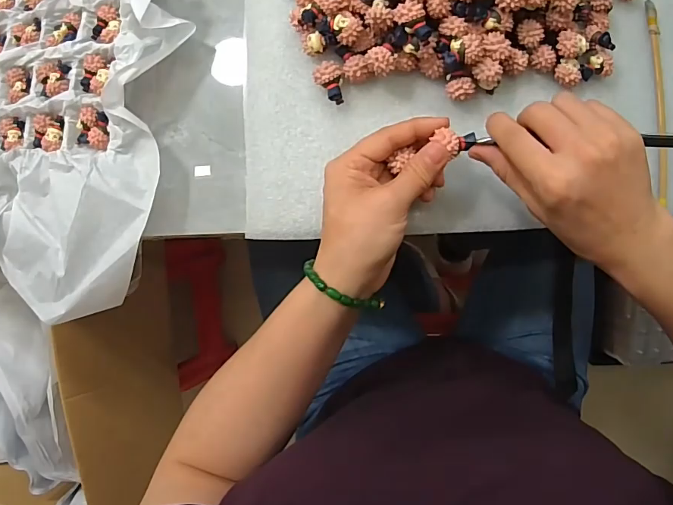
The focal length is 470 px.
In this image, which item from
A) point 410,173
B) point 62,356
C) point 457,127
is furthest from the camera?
point 62,356

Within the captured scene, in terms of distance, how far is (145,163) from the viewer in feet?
1.02

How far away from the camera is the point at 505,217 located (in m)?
0.32

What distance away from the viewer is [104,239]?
0.32m

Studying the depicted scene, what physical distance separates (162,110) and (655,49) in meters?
0.41

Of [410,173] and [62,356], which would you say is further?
[62,356]

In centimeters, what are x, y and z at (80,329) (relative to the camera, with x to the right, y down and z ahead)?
(-26.7, 8.6, 43.4)

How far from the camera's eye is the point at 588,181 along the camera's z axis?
201mm

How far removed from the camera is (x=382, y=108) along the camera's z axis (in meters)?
0.32

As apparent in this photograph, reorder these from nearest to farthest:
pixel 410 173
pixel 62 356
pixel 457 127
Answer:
1. pixel 410 173
2. pixel 457 127
3. pixel 62 356

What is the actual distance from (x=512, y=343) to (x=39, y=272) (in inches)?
18.21

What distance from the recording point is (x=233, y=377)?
0.979ft

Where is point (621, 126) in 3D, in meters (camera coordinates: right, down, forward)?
(0.151, -0.062, 0.205)

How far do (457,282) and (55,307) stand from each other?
2.523 ft

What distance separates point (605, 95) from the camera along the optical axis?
30.2cm

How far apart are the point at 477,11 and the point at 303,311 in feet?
0.75

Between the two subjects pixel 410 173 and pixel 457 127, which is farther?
pixel 457 127

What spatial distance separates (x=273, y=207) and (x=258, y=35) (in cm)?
13.3

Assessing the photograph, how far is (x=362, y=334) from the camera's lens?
50.1 centimetres

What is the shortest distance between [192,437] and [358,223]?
189 mm

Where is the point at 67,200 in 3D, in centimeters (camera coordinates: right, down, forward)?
(-19.9, -3.6, 30.3)

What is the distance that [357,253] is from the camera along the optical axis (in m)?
0.27

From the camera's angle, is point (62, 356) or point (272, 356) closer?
point (272, 356)
